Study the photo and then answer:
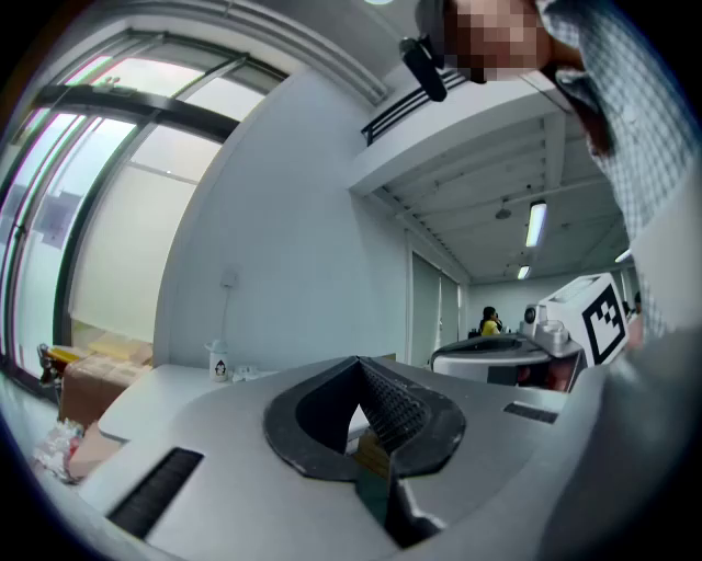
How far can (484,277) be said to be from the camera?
4.020m

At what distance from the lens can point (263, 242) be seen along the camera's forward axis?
3.198ft

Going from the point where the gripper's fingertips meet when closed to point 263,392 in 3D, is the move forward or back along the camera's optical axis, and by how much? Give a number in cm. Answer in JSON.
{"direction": "back", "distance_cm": 5.0}

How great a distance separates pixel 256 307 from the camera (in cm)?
90.4

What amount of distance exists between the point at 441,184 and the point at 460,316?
389.1cm

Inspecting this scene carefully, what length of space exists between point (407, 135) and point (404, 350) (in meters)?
2.212

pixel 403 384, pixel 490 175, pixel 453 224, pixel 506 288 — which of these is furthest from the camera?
pixel 506 288

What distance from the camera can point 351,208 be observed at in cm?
153.7

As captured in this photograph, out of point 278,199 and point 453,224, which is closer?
point 278,199

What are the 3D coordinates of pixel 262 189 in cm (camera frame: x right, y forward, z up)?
(-63.0, 98.6, 62.7)

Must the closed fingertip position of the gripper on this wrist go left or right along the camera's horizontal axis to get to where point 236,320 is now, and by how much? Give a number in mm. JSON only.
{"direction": "left", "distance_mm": 677}

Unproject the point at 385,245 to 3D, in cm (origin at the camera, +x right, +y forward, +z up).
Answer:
(36.9, 184.0, 37.3)

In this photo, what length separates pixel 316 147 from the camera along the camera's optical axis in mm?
1332

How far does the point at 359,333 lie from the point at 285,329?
25.75 inches

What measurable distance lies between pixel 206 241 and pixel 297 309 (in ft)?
2.310

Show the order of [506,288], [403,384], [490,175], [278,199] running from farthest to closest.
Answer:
[506,288] > [490,175] > [278,199] > [403,384]

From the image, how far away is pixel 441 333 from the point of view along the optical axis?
3.168 meters

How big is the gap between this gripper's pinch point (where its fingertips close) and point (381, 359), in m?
0.013

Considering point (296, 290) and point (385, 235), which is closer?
point (296, 290)

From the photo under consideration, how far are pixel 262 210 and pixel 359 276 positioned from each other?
3.097ft

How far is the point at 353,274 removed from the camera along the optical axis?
145.4cm

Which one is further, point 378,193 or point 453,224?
point 453,224

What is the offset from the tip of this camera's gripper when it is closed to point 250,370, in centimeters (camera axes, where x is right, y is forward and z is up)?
(-47.7, 51.8, -37.0)

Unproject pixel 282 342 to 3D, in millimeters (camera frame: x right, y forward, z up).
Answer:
(-454, 976, -411)

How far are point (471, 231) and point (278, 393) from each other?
3047mm

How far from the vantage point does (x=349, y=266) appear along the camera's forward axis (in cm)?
143.2

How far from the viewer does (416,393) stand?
6.1 cm
